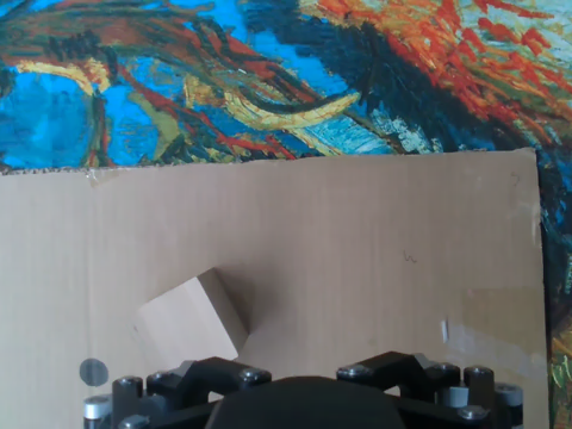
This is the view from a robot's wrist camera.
the point at (x=250, y=330) z distance from camera = 42.1 centimeters.
depth reading for the point at (x=428, y=290) = 41.8 centimeters.
the point at (x=19, y=380) distance from the point at (x=428, y=290) = 32.3 centimeters.
